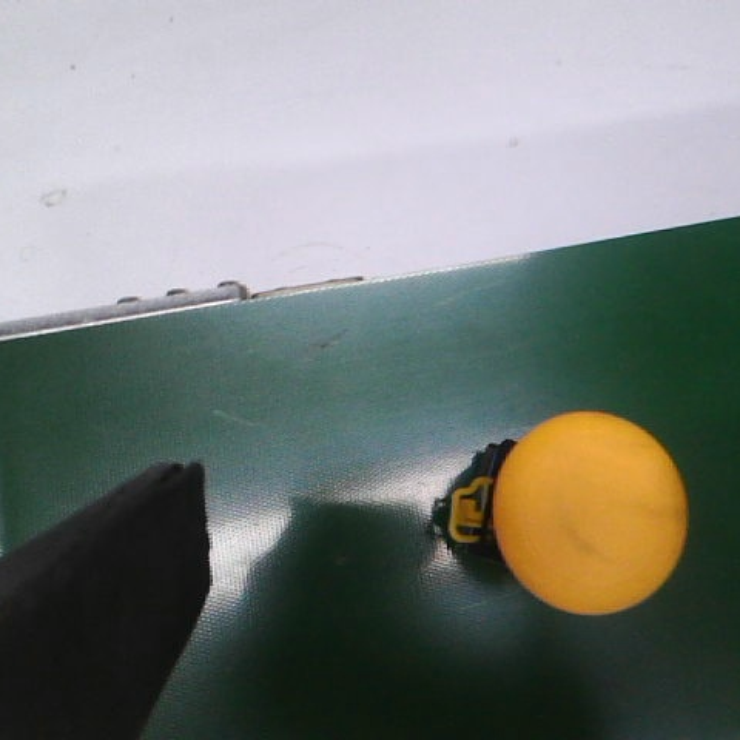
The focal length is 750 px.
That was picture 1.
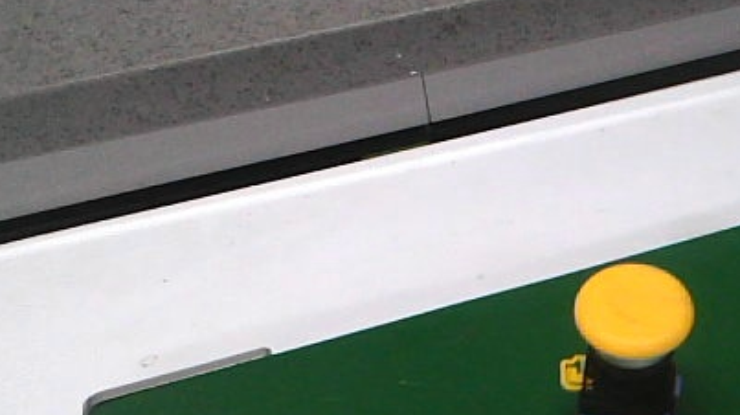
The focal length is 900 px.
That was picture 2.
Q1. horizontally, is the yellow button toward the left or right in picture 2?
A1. right

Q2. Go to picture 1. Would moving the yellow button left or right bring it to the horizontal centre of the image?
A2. left

